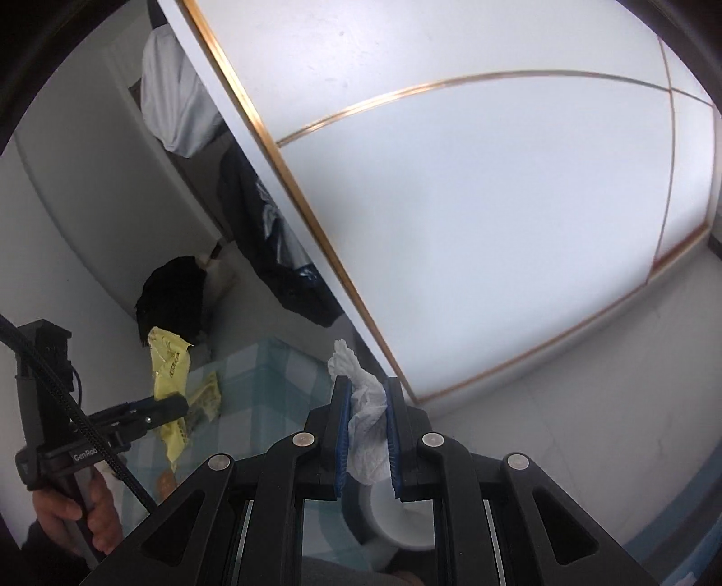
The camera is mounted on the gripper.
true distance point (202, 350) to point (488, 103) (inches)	56
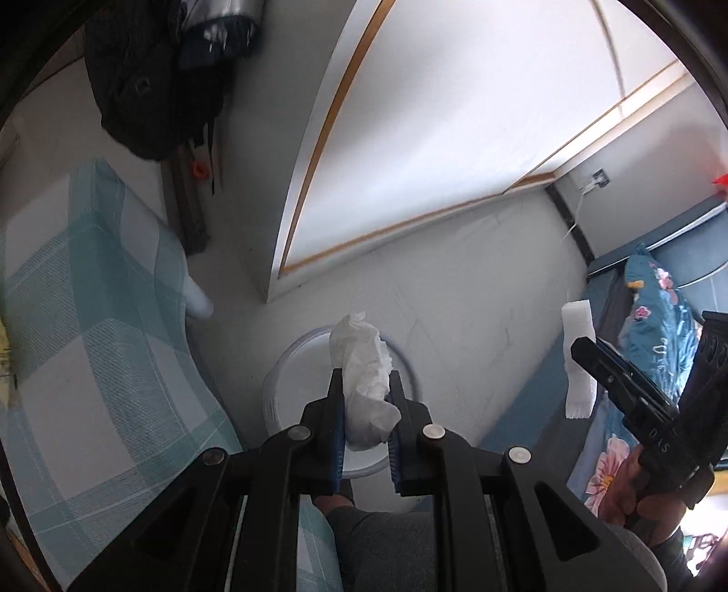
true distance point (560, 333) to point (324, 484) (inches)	46
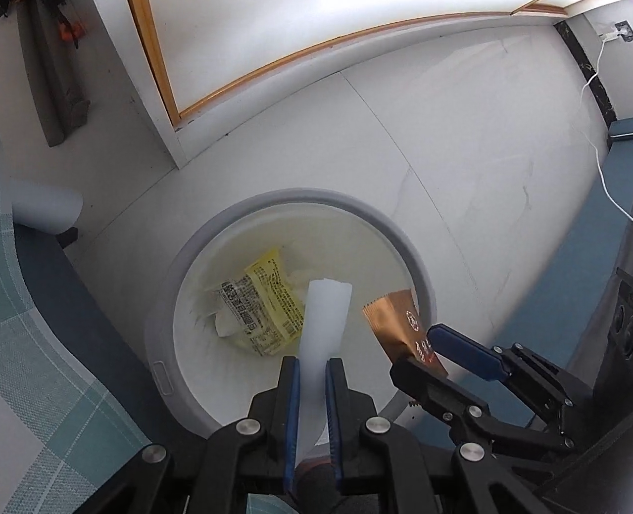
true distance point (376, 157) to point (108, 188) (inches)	16
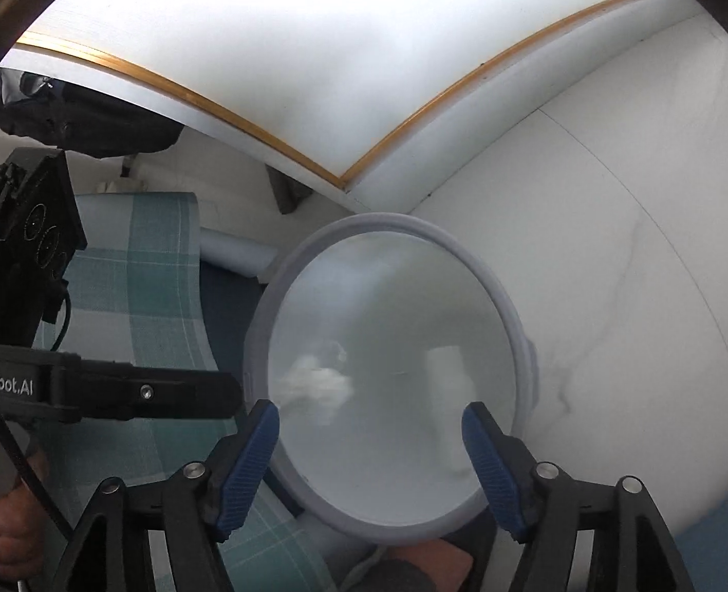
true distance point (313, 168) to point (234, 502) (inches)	11
